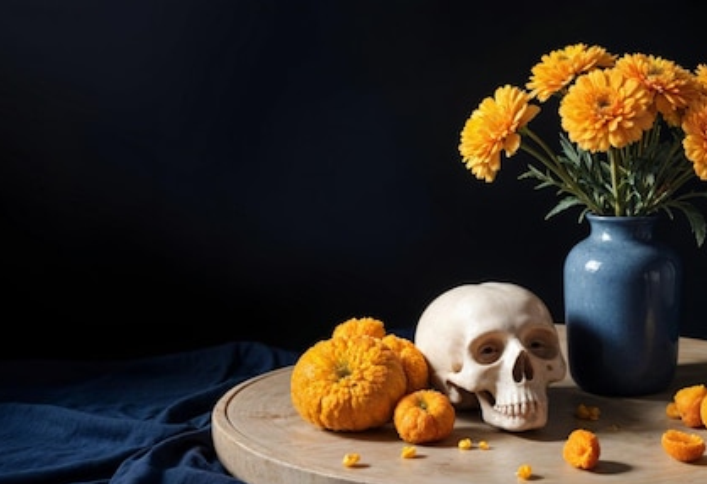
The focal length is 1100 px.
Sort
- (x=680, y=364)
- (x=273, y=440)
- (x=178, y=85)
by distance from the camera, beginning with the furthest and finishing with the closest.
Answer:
(x=178, y=85) → (x=680, y=364) → (x=273, y=440)

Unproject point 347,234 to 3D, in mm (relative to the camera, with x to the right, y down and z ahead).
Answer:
(-18, -23, 3353)

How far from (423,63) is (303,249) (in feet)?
2.19

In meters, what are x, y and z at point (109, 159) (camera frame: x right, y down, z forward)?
(-0.72, -0.24, 3.29)

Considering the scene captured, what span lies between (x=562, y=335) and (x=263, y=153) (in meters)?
1.14

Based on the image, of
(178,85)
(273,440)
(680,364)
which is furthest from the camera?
(178,85)

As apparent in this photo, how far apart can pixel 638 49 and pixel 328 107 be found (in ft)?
3.03

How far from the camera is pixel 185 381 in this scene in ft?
9.41

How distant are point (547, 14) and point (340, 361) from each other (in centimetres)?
159

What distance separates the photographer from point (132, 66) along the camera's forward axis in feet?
10.7

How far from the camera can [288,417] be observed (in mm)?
2157

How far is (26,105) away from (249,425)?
1556mm

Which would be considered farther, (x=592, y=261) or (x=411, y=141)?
(x=411, y=141)

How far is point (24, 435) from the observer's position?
2479mm

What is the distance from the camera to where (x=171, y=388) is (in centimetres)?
281

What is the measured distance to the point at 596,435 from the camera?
6.40ft

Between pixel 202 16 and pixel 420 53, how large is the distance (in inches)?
25.5

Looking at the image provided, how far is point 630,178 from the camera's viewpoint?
7.14ft

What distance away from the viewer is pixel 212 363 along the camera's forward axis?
298 cm

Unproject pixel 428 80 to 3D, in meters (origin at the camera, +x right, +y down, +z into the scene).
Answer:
(0.22, -0.48, 3.26)

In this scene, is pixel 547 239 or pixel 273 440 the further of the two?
pixel 547 239

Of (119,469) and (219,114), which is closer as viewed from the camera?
(119,469)

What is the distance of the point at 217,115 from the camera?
3293 mm
